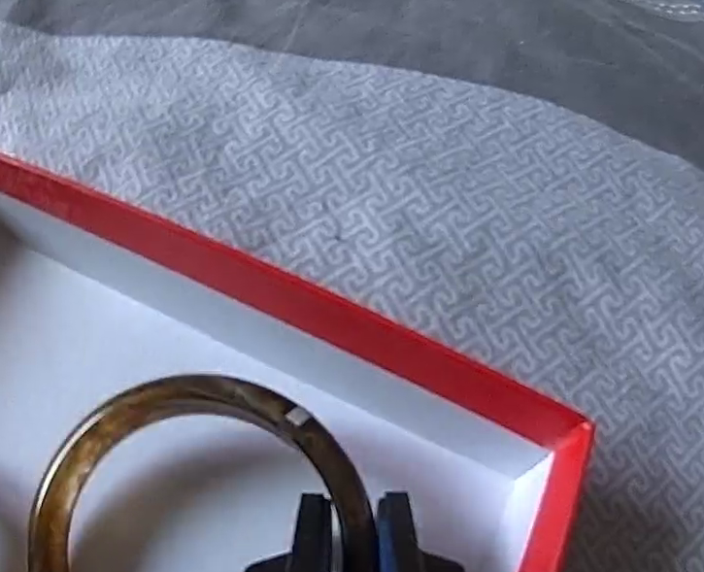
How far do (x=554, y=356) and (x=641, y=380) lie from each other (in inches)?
1.01

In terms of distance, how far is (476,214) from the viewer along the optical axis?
0.17 m

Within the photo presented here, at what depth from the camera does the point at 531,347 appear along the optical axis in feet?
0.48

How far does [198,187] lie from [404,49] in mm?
97

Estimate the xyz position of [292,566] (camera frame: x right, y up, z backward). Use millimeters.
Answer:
(-9, -44, -86)

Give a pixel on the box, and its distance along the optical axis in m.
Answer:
[263, 275], 0.115 m

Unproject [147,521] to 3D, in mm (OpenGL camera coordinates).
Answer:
(-45, -50, -117)

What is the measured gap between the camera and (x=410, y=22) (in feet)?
0.73

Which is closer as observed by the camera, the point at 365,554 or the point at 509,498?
the point at 365,554

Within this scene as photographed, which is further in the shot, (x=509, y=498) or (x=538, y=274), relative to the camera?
(x=538, y=274)

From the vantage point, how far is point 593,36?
238mm

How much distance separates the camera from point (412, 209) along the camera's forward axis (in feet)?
0.54

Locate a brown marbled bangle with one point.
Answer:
(90, 467)

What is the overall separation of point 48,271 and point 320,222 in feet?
0.25

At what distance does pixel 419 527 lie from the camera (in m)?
0.12

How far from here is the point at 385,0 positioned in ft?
0.76

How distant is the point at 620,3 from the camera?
0.27 metres

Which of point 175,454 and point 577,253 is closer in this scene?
point 175,454

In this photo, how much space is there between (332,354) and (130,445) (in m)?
0.05
